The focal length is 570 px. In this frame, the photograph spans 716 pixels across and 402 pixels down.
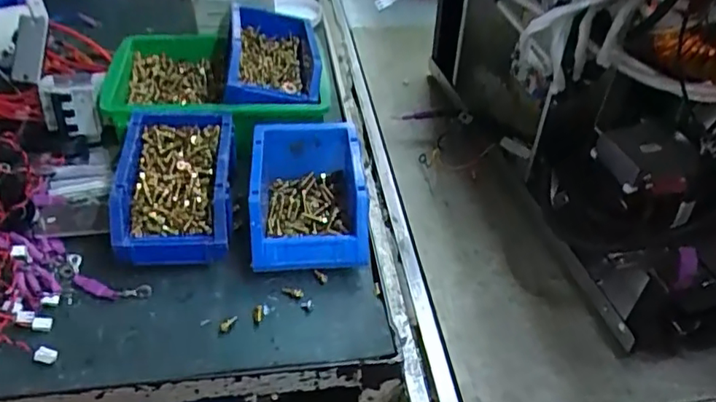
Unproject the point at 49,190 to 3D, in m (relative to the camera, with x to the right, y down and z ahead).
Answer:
(-0.320, -0.011, 0.594)

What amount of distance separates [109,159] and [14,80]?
0.139 m

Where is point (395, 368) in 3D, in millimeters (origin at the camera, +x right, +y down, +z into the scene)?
(32, 143, 486)

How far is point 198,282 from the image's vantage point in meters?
0.527

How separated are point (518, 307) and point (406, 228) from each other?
146mm

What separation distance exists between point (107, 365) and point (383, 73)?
61.7 centimetres

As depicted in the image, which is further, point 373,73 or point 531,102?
point 373,73

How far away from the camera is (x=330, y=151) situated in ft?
2.110

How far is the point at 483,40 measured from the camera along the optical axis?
791 millimetres

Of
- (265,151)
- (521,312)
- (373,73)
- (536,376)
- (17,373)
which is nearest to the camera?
(17,373)

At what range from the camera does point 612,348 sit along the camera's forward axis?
0.511 meters

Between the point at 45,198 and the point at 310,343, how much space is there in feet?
1.029

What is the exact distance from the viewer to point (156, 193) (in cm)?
53.6

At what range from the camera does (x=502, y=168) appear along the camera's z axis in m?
0.732

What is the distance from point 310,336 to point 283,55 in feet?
1.501

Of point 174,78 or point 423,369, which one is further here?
point 174,78

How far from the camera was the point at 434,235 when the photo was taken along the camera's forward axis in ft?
2.078

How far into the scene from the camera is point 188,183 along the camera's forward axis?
1.835 feet

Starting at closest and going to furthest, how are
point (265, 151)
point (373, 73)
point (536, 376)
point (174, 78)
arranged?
point (536, 376) < point (265, 151) < point (174, 78) < point (373, 73)

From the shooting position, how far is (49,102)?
2.049ft

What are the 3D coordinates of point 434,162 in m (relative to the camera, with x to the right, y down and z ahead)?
(0.093, -0.047, 0.693)

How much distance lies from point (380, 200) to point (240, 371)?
283 millimetres

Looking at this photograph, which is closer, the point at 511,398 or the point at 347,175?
the point at 511,398
